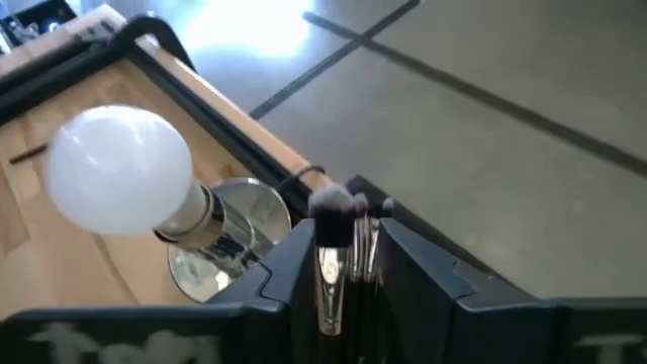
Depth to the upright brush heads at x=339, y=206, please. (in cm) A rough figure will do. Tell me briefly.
Roughly 12 cm.

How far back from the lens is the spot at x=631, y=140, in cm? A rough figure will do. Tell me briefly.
124 cm.

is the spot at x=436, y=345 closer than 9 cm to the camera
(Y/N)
Y.

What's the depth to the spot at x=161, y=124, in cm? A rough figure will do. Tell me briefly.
It's about 15 cm away.

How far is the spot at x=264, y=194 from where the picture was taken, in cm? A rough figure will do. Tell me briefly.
25 cm or so.

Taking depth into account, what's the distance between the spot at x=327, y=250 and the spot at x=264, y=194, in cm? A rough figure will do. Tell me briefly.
Roughly 14 cm in a straight line.

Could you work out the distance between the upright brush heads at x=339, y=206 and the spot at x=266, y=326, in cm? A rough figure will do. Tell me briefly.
Roughly 8 cm in a straight line.

